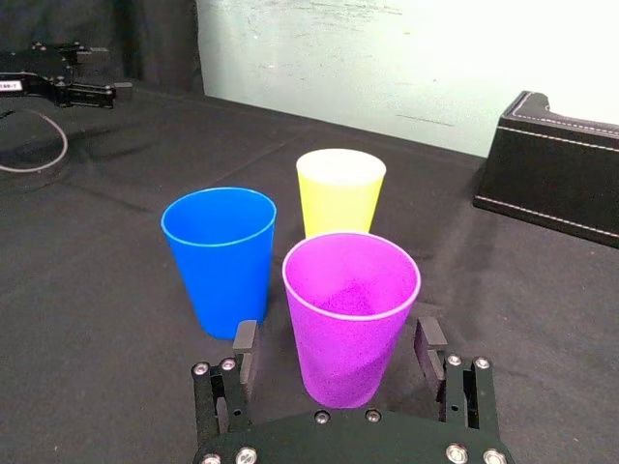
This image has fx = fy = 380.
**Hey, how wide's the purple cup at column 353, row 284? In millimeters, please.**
54 mm.

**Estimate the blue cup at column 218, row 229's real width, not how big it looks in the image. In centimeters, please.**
5.4 cm.

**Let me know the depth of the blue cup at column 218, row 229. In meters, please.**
0.253 m.

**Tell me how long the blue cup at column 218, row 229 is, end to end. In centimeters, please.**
8.9 cm.

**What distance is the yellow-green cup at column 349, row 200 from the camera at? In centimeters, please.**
25.1 cm.

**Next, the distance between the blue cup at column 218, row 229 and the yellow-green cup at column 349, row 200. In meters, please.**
0.089 m.

